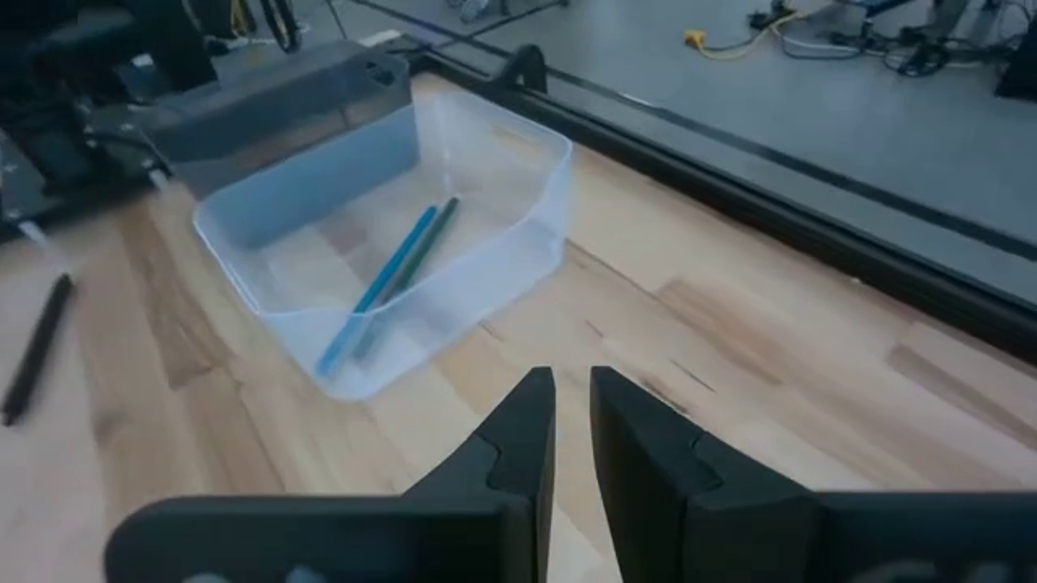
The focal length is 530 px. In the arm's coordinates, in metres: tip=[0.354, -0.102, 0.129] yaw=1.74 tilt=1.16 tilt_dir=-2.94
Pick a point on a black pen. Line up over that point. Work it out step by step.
Black pen: pixel (34, 350)
Spot straight below the gripper: below the image
Error right in the image ≈ -0.349 m
Error up in the image ≈ 0.157 m
Image right, in the arm's axes = (cos(yaw), sin(yaw)) = (cos(1.74), sin(1.74)) = (-0.168, 0.986)
Image up, in the arm's axes = (-sin(yaw), cos(yaw)) = (-0.986, -0.168)
Move = error right · image right + error up · image up = -0.349 · (-0.168, 0.986) + 0.157 · (-0.986, -0.168) = (-0.096, -0.370) m
Target = tip + move = (0.354, -0.102) + (-0.096, -0.370) = (0.258, -0.472) m
Length of the move = √((-0.096)² + (-0.370)²) = 0.382 m
Lined up already (within 0.02 m)? 0.382 ≥ 0.02, so no
